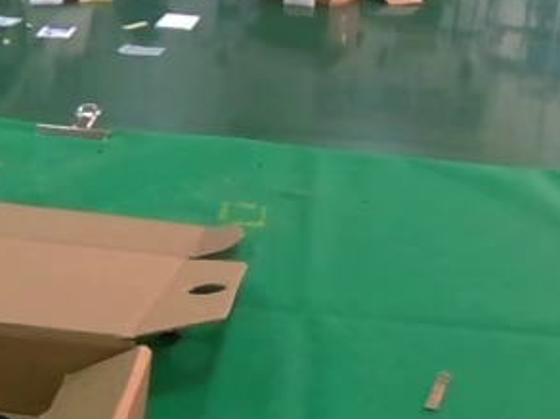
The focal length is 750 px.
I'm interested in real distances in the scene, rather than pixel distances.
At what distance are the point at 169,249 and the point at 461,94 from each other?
2678mm

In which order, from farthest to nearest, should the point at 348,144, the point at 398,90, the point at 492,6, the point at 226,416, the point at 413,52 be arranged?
the point at 492,6 → the point at 413,52 → the point at 398,90 → the point at 348,144 → the point at 226,416

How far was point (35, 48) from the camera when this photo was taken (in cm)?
320.5

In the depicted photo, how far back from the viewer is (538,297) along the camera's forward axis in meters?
0.556

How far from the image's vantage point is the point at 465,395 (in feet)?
1.518

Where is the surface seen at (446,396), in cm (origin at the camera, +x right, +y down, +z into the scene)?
(10.0, 11.2, 46.1)

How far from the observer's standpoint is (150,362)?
43.1 cm

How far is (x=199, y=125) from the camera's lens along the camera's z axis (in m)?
2.665

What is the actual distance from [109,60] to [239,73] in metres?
0.557

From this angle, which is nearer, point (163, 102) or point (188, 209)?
point (188, 209)

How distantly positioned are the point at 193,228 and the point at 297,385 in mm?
184

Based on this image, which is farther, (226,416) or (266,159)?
(266,159)

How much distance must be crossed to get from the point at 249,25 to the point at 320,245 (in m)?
3.216

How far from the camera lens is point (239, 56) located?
329.4 centimetres

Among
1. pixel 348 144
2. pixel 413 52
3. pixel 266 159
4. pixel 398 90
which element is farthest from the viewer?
pixel 413 52

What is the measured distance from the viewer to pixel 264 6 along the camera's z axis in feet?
12.938

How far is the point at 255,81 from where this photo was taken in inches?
120.43

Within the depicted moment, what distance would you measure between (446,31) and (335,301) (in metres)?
3.453

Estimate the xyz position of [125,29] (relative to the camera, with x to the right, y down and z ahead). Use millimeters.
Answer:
(-734, -851, 3481)

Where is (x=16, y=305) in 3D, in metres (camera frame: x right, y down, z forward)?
(-0.152, 0.054, 0.433)

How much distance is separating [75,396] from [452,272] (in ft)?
1.004

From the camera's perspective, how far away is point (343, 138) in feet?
8.664

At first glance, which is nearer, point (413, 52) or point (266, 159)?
point (266, 159)
